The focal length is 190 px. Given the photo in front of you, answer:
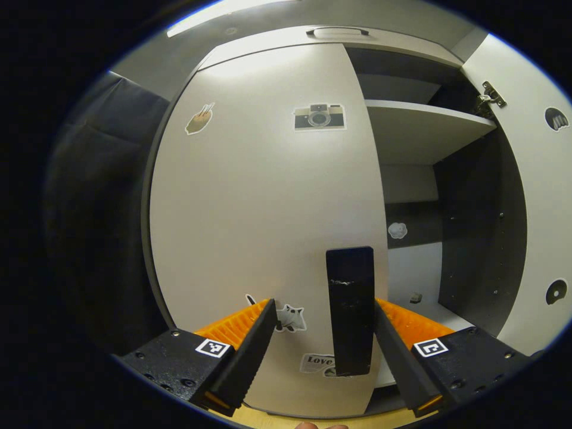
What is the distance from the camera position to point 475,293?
18.6cm

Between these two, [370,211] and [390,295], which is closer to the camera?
[370,211]

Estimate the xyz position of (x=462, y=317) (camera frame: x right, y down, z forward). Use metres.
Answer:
(0.346, 0.250, 0.205)

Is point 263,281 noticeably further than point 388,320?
Yes

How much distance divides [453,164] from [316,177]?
0.346 meters

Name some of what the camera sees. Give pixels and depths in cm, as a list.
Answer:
- black handle (350, 310): 11.8 cm

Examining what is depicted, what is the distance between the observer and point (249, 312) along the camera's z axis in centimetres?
12.4

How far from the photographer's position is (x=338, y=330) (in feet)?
0.387

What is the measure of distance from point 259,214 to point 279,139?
74 millimetres

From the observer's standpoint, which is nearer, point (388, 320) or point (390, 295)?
point (388, 320)

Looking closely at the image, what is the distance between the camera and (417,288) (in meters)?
0.348

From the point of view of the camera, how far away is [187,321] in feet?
0.535

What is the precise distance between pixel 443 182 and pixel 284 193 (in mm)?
394

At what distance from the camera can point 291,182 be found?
0.149 metres

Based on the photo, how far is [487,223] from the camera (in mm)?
177

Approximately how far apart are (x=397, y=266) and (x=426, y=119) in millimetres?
355

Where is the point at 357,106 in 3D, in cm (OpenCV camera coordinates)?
(6.1, -11.7, 14.3)

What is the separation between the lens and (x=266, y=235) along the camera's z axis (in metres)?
0.150
